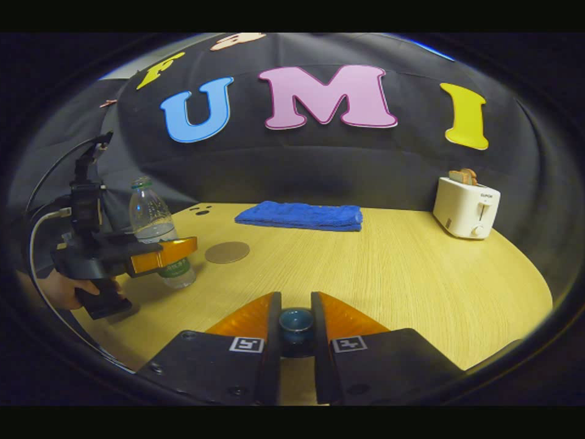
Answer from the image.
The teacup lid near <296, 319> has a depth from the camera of 104 mm.
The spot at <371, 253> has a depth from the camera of 385 mm.
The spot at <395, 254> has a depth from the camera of 371 mm.
